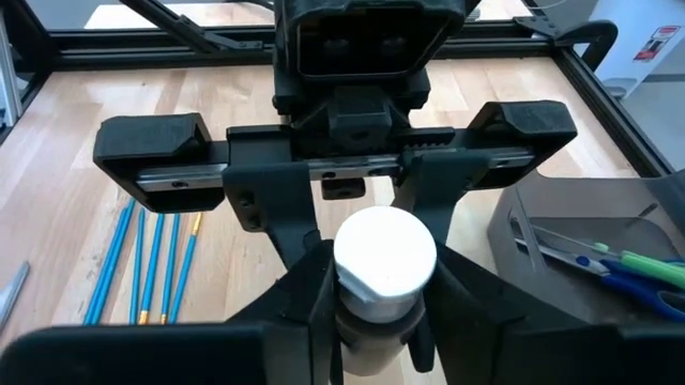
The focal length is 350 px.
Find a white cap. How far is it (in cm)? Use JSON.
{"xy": [383, 246], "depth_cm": 8.9}
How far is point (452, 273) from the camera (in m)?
0.079
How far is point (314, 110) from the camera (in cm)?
13.3
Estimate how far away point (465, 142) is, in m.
0.148
